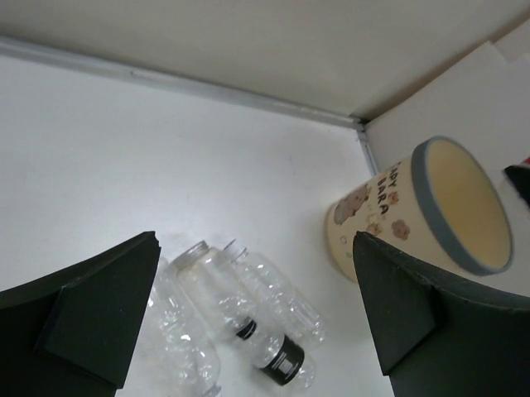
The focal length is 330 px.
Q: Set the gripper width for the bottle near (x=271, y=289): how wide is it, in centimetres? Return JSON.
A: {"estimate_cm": 5.7}
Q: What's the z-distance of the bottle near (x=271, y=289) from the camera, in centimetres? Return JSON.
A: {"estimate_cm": 49.1}
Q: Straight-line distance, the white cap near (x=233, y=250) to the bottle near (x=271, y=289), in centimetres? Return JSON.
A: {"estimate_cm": 8.3}
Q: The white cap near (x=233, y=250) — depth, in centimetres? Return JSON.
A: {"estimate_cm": 49.1}
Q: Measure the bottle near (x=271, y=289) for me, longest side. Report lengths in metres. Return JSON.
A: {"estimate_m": 0.223}
